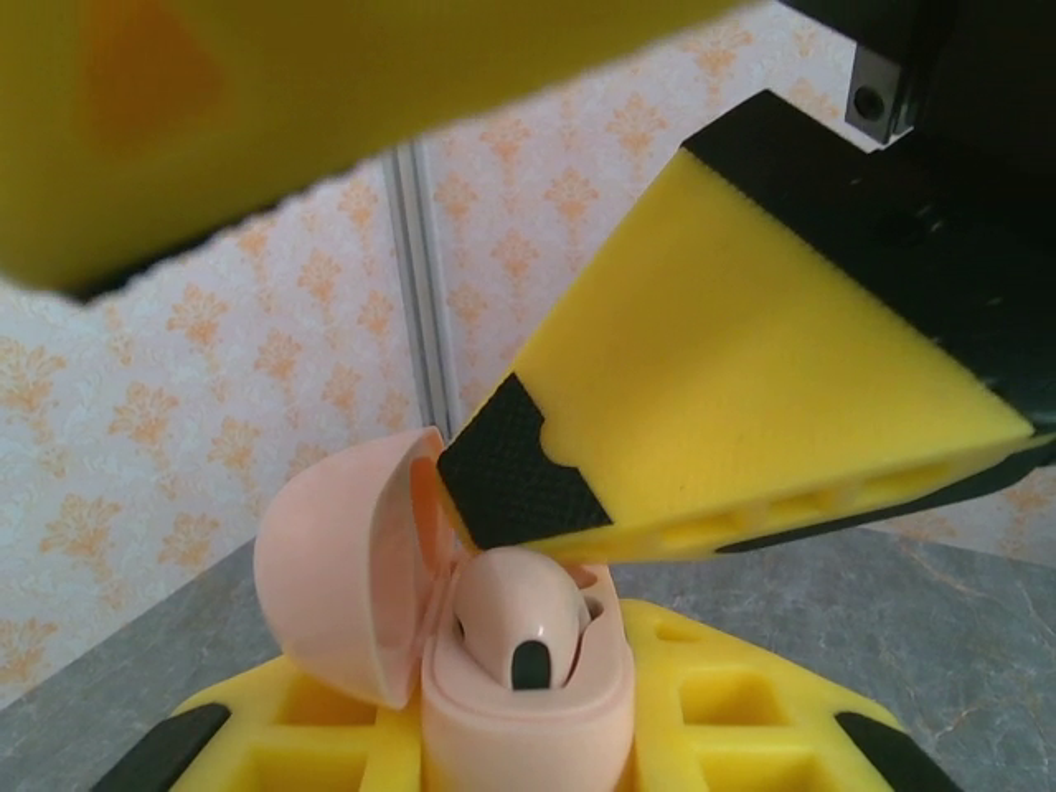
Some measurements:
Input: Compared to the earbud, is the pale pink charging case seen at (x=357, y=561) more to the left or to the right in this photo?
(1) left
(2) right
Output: 1
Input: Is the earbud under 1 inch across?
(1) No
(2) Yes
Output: 2
